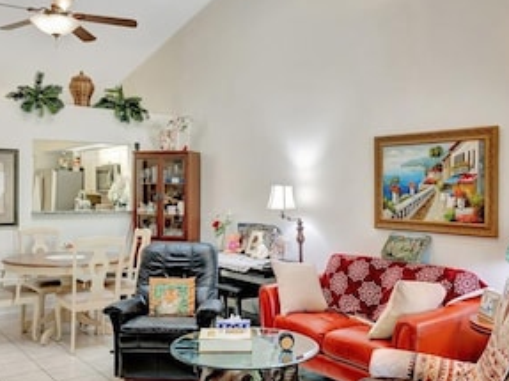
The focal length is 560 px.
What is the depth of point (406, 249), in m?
4.33
